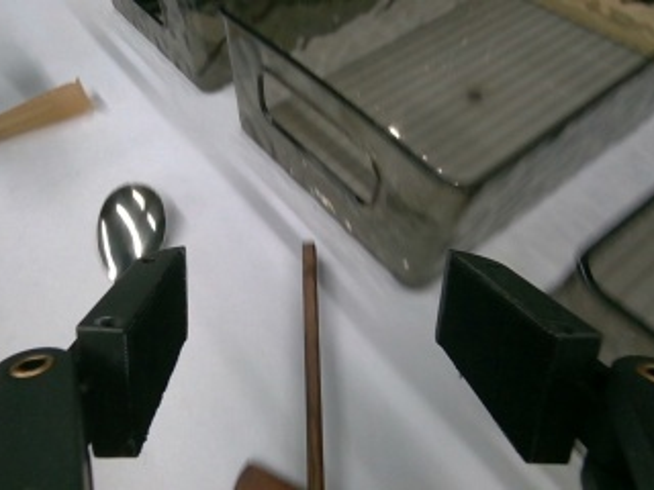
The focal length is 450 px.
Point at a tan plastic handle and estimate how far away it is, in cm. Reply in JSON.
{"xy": [64, 103], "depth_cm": 28.3}
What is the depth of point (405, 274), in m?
0.201
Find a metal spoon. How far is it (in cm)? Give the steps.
Position in the image: (133, 221)
Endpoints: (98, 246), (162, 202)
Size in pixels = sqrt((162 - 98)^2 + (246 - 202)^2) = 78 px
Real size: about 3.9 cm
Distance from the camera = focal length * real size / size in pixels = 450 * 3.9 / 78 = 22.5 cm
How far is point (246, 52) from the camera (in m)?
0.212
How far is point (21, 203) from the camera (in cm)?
25.6
